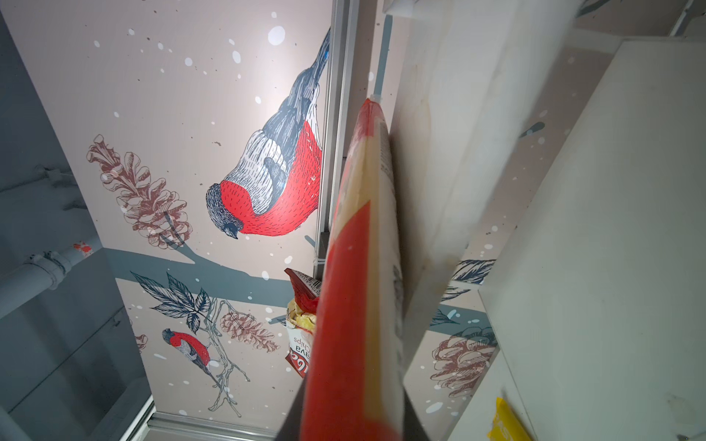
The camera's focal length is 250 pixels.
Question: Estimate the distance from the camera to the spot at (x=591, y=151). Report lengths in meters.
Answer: Close to 0.215 metres.

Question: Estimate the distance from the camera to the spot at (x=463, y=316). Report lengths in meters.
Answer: Close to 0.575 metres.

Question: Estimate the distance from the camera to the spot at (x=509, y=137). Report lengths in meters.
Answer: Close to 0.056 metres.

